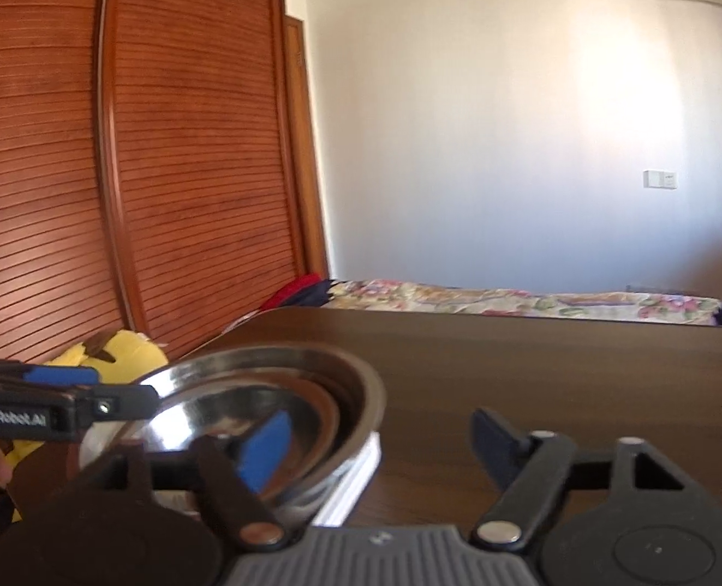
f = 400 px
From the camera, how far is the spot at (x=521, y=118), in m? about 1.79 m
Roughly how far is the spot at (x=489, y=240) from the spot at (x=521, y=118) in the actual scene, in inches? about 27 in
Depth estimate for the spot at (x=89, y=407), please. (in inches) about 7 in
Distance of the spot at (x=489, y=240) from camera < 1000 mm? no
